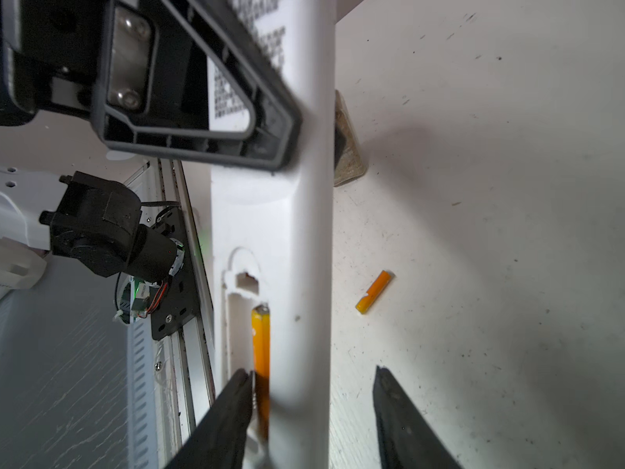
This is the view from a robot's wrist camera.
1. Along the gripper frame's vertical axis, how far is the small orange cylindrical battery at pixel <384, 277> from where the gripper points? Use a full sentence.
For the arm to point straight at the small orange cylindrical battery at pixel <384, 277>, its up/down shift in the gripper's frame is 6.1 cm down.
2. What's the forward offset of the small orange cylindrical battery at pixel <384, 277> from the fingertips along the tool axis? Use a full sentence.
Along the tool axis, the small orange cylindrical battery at pixel <384, 277> sits beyond the tool tip by 14.0 cm.
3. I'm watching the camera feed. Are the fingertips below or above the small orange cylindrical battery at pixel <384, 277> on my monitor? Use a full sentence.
In the frame, the fingertips are below the small orange cylindrical battery at pixel <384, 277>.
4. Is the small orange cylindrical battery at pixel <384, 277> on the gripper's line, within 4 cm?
No.
